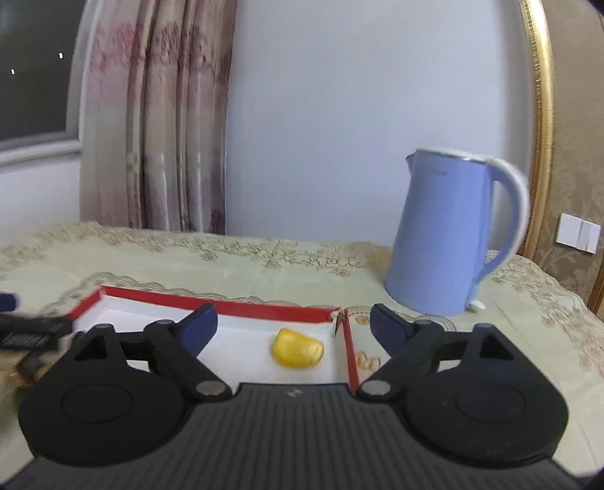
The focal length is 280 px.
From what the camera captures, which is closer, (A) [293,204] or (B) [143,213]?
(B) [143,213]

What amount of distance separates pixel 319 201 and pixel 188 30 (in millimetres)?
929

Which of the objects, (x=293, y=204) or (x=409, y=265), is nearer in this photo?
(x=409, y=265)

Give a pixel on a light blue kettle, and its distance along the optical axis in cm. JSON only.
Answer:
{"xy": [449, 234], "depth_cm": 33.6}

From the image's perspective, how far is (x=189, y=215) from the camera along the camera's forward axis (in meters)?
1.13

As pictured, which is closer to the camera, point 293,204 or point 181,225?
point 181,225

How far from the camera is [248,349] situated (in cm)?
28.3

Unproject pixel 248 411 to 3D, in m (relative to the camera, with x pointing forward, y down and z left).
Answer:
(0.050, 0.036, 0.009)

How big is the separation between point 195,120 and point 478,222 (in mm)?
1055

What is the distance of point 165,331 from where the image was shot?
84mm

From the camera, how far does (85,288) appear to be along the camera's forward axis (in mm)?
358

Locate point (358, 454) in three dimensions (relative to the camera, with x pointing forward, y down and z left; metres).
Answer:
(0.038, 0.038, -0.011)

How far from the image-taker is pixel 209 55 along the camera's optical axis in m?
0.96

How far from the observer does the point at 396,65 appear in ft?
3.00

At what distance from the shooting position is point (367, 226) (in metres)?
1.15

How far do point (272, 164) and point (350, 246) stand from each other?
0.75m

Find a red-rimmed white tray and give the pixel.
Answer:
[211, 302]

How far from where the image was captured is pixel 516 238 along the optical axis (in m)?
0.28

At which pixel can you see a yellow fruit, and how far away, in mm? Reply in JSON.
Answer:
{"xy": [298, 347], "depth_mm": 259}

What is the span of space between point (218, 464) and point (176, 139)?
1.10 metres
